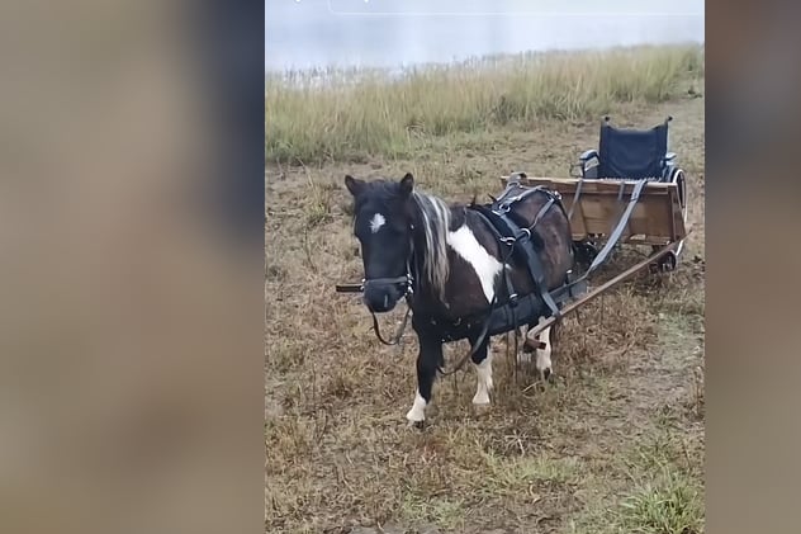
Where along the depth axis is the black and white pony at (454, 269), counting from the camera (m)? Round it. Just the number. 4.14
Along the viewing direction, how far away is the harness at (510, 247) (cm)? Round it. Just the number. 417
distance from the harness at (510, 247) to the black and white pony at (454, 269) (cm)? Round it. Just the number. 26
